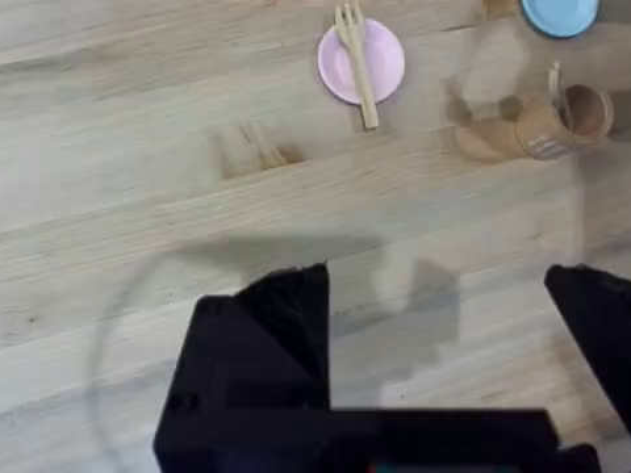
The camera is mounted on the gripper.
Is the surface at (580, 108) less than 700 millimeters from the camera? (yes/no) Yes.
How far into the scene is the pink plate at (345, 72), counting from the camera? About 433 millimeters from the camera.
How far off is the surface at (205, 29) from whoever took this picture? Roughly 426 millimeters from the viewpoint.
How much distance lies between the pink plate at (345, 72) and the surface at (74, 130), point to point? I get 237 millimeters.
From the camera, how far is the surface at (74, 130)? 408 millimeters.
